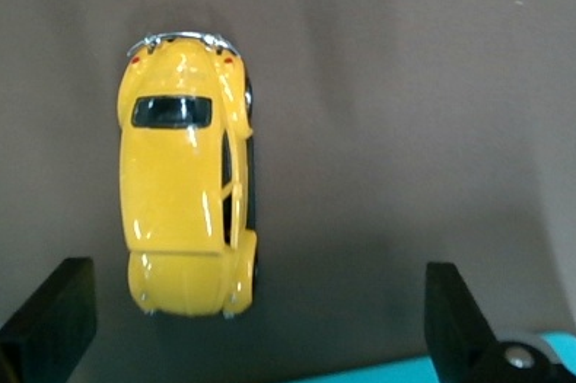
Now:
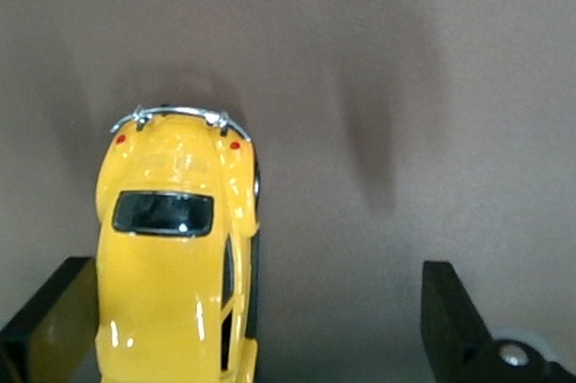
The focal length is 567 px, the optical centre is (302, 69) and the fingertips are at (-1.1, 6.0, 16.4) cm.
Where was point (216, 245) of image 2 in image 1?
[215, 136]
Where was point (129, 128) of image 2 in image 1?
[142, 52]
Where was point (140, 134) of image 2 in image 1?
[151, 56]
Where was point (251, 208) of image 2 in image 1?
[244, 115]
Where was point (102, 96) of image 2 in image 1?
[119, 31]
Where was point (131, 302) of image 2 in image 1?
[149, 184]
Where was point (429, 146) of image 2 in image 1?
[387, 61]
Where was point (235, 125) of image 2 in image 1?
[228, 46]
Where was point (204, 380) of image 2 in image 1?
[211, 247]
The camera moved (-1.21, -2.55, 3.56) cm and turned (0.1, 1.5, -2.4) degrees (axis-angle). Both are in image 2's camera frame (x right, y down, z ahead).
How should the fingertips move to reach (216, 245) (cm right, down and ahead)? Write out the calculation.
In image 1: (215, 136)
Lens distortion: small
Without the rotation = (215, 136) rotated by (-0.1, -1.5, 2.4) degrees = (197, 133)
Parallax in y = 133 - 245 = -112 px
Pixels from centre = 133 - 69 = 64 px
Depth = (focal length · move down - pixels from centre · move ahead) / parallax = (567 · (-2.55) - 64 · 3.56) / (-112) = (-1445.85 - 227.84) / (-112) = -1673.69 / (-112) = 14.9 cm
Right of the camera = (x - centre x) · depth / focal length = (216 - 302) · 14.9 / 567 = -2.3 cm
Down from the camera = (y - centre y) · depth / focal length = (245 - 69) · 14.9 / 567 = 4.6 cm
Offset = (right, down, depth) - fingertips = (-2.3, 4.6, 14.9) - (-1.1, 6.0, 16.4) = (-1.2, -1.4, -1.5) cm
Is that point where the fingertips would close? maybe
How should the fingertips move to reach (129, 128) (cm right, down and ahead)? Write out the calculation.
In image 1: (142, 52)
Lens distortion: small
Without the rotation = (142, 52) rotated by (-0.1, -1.5, 2.4) degrees = (127, 46)
Parallax in y = 46 - 128 = -82 px
Pixels from centre = 46 - 69 = -23 px
Depth = (focal length · move down - pixels from centre · move ahead) / parallax = (567 · (-2.55) - (-23) · 3.56) / (-82) = (-1445.85 - (-81.88)) / (-82) = -1363.97 / (-82) = 16.6 cm
Right of the camera = (x - centre x) · depth / focal length = (129 - 302) · 16.6 / 567 = -5.1 cm
Down from the camera = (y - centre y) · depth / focal length = (128 - 69) · 16.6 / 567 = 1.7 cm
Offset = (right, down, depth) - fingertips = (-5.1, 1.7, 16.6) - (-1.1, 6.0, 16.4) = (-4.0, -4.3, 0.2) cm
Is that point where the fingertips would close? no
